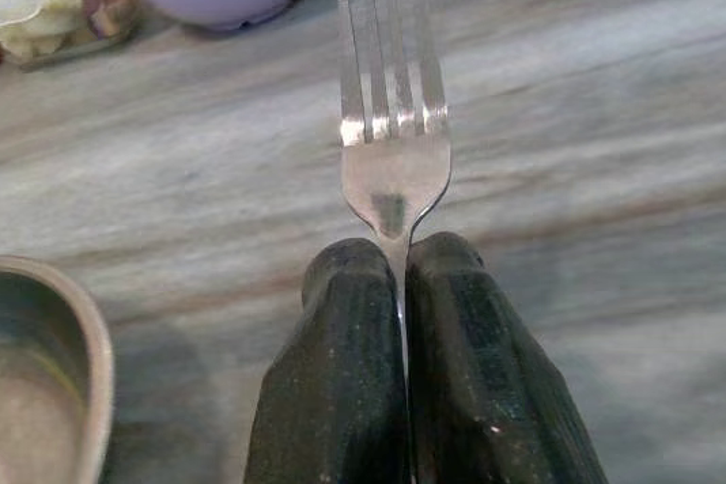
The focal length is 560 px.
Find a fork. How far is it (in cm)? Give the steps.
Pixel: (396, 148)
Edge pixels: (345, 191), (445, 188)
Apparent size = √((445 − 345)² + (191 − 188)²) = 100 px
Actual size ≈ 2.1 cm
Distance from the camera = focal length × actual size / apparent size = 560 × 2.1 / 100 = 11.8 cm
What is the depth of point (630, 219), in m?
0.159
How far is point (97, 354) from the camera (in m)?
0.127
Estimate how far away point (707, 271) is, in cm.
14.1
